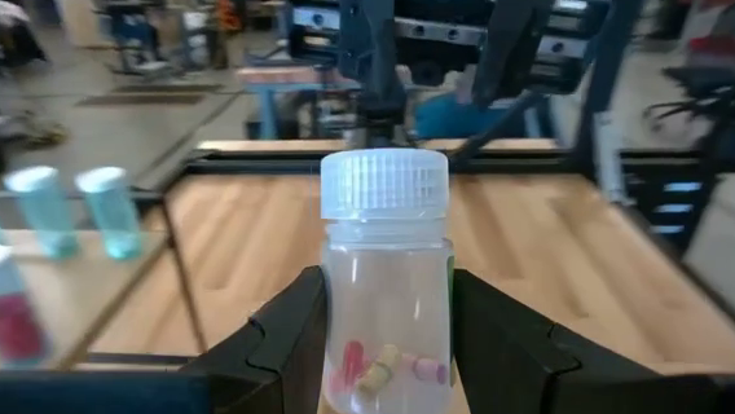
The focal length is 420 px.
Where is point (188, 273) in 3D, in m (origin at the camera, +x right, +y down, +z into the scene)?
(-0.225, 0.084, 0.518)

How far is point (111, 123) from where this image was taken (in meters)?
3.867

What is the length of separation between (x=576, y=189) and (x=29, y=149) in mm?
4120

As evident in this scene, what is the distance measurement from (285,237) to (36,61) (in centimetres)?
602.6

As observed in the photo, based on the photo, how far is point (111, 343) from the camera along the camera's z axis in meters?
0.415

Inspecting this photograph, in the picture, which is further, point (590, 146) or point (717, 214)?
point (717, 214)

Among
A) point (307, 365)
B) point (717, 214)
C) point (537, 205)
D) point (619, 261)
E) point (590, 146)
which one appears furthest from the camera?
point (717, 214)

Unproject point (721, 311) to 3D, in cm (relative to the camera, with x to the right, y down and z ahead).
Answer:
(37.2, 11.0, 44.4)

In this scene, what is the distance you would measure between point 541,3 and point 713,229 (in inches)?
101.34

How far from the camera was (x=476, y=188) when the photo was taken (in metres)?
0.718

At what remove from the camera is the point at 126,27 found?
4903mm

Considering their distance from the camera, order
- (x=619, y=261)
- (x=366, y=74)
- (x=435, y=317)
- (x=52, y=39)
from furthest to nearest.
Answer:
(x=52, y=39)
(x=619, y=261)
(x=366, y=74)
(x=435, y=317)

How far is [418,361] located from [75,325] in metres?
0.234

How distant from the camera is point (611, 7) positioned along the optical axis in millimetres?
231

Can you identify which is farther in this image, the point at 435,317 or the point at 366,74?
the point at 366,74

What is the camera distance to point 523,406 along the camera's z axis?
0.068m

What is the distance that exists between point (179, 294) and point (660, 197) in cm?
80.5

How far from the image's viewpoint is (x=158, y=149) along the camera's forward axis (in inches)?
130.10

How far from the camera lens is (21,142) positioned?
3.465 m

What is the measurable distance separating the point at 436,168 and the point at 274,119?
72.32 inches

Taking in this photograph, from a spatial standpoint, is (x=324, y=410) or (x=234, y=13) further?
(x=234, y=13)

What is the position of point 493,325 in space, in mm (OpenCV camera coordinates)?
(23, 22, 77)

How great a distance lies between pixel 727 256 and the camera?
6.460ft
